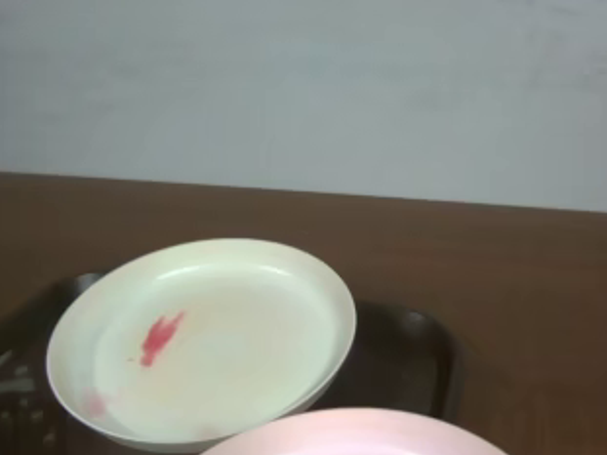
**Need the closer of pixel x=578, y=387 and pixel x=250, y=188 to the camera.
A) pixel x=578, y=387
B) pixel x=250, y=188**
A)

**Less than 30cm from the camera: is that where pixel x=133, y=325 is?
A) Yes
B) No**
B)

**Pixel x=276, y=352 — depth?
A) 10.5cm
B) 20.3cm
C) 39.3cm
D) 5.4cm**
C)

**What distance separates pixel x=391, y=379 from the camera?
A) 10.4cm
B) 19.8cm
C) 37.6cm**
C)

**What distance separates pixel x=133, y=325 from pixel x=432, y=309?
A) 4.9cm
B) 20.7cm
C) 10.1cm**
B)

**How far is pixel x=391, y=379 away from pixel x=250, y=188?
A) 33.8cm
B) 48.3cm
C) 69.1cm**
A)

